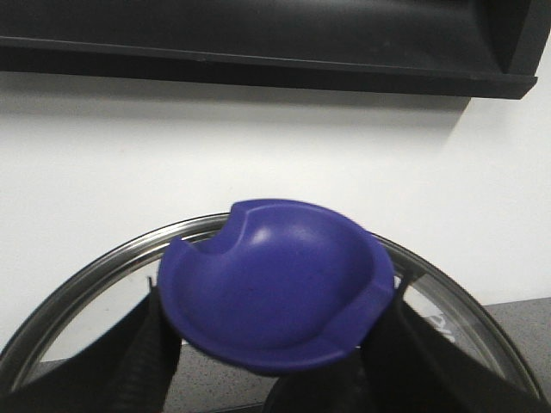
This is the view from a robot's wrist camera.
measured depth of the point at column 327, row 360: 9 centimetres
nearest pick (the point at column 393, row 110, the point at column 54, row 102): The point at column 54, row 102
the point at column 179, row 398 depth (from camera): 42 centimetres
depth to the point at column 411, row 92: 39 centimetres
